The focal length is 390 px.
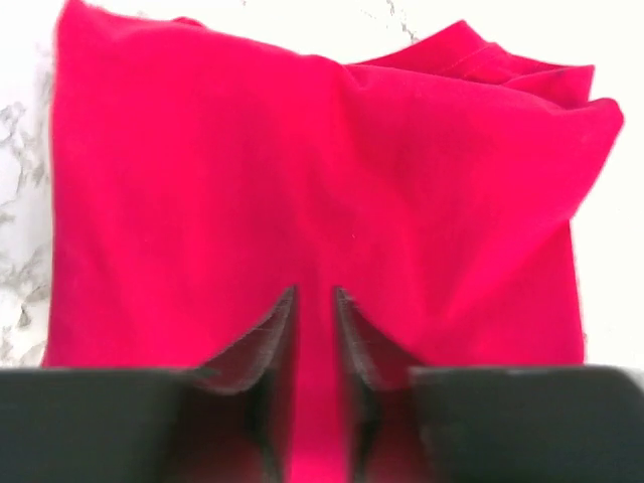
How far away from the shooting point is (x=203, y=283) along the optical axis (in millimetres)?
169

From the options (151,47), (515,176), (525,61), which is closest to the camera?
(151,47)

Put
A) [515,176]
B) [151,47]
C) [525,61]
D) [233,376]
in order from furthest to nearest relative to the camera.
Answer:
[525,61] > [515,176] > [151,47] > [233,376]

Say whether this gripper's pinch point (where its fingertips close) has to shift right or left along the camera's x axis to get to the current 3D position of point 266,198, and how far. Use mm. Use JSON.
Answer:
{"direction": "left", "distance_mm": 22}

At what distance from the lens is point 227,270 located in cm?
17.1

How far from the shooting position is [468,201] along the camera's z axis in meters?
0.18

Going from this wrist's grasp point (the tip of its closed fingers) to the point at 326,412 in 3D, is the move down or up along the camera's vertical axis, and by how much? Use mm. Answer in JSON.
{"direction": "down", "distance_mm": 54}

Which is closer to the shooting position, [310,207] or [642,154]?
[310,207]

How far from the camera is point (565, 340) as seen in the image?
186 mm

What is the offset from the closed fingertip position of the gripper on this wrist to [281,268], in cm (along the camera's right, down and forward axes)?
(-1.5, -0.9, 2.6)

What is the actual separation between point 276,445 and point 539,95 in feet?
0.64

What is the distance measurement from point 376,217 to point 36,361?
0.603ft

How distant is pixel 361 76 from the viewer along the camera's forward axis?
0.18 m

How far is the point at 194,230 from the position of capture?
0.550 feet

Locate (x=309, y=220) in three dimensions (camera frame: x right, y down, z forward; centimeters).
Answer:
(-0.5, -1.0, 17.7)

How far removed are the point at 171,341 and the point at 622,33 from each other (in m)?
0.29

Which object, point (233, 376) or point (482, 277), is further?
point (482, 277)

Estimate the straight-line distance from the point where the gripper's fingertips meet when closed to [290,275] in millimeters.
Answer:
30

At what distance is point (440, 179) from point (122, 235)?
0.463ft

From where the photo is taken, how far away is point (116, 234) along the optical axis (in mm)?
161

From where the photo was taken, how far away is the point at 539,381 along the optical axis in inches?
1.30

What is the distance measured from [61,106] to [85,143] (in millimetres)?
16

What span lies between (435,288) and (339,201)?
0.06 meters

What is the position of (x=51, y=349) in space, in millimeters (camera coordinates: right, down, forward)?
(-115, 46, 166)

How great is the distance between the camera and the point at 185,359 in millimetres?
170

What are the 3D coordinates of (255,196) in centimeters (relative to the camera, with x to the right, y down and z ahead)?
(-2.8, -2.0, 17.2)
